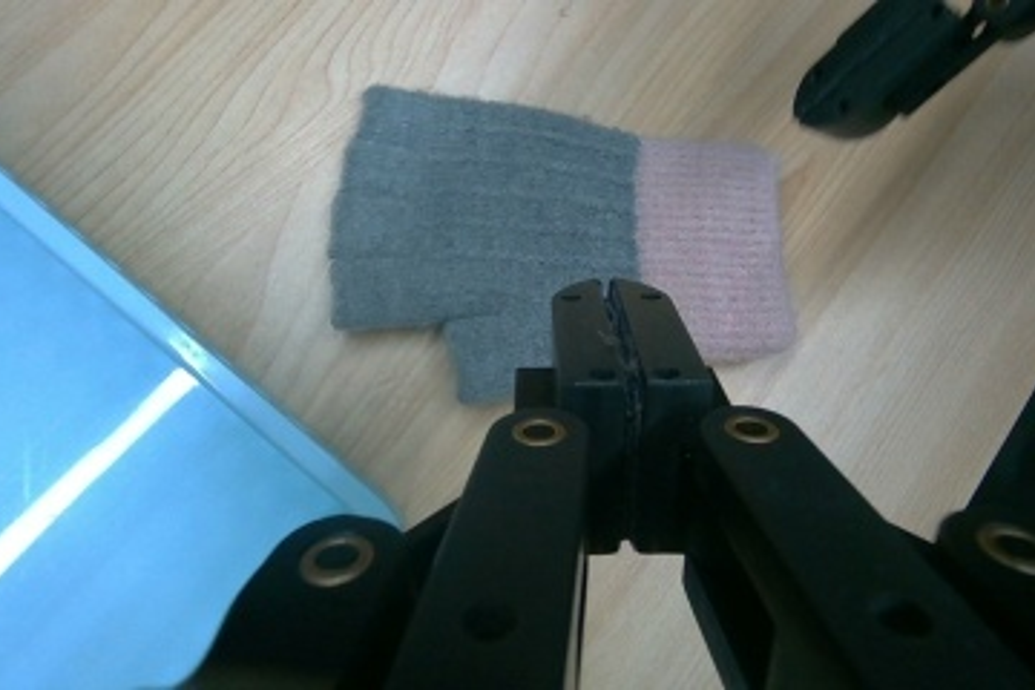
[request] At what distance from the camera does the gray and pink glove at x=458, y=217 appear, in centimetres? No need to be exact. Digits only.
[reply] 22
